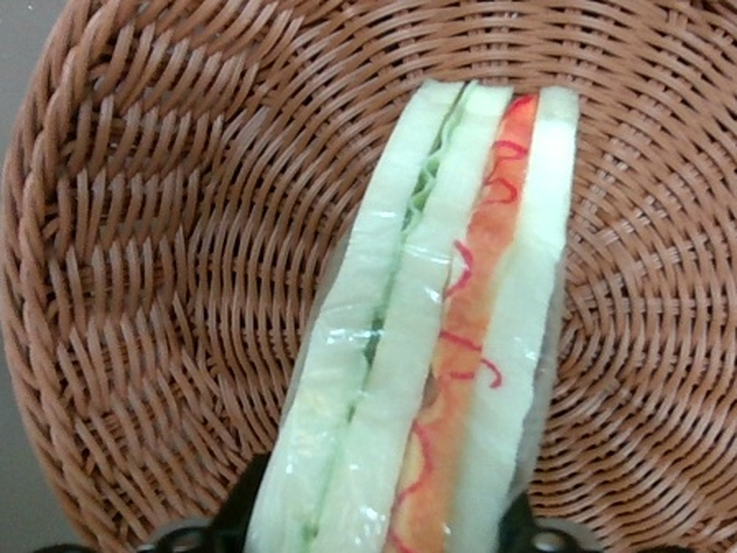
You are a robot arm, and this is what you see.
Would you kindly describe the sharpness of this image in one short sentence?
The image is slightly soft and grainy, but the main objects are still clear.

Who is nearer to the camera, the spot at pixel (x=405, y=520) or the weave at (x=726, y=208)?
the spot at pixel (x=405, y=520)

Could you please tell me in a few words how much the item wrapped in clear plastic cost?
Sorry, I can't tell its price.

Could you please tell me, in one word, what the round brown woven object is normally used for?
Storage

